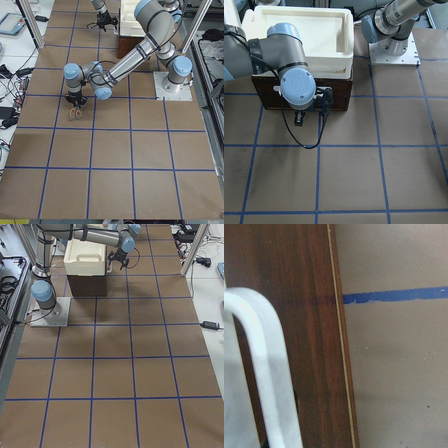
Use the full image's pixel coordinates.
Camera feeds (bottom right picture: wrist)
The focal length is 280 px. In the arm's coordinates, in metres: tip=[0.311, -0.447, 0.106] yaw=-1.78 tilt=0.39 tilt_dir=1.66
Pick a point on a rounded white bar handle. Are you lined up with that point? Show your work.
Rounded white bar handle: pixel (258, 366)
Going straight down, the gripper lands at: (406, 369)
Error right in the picture ≈ -0.031 m
Error up in the picture ≈ 0.054 m
Picture right, in the arm's axes = (cos(yaw), sin(yaw)) = (cos(-1.78), sin(-1.78)) = (-0.208, -0.978)
Picture up, in the arm's axes = (-sin(yaw), cos(yaw)) = (0.978, -0.208)
Move = error right * picture right + error up * picture up = -0.031 * (-0.208, -0.978) + 0.054 * (0.978, -0.208) = (0.059, 0.019) m
Target = tip + move = (0.311, -0.447) + (0.059, 0.019) = (0.370, -0.428) m
Length of the move = sqrt(0.059^2 + 0.019^2) = 0.062 m
Lined up (within 0.02 m)? 0.062 >= 0.02, so no
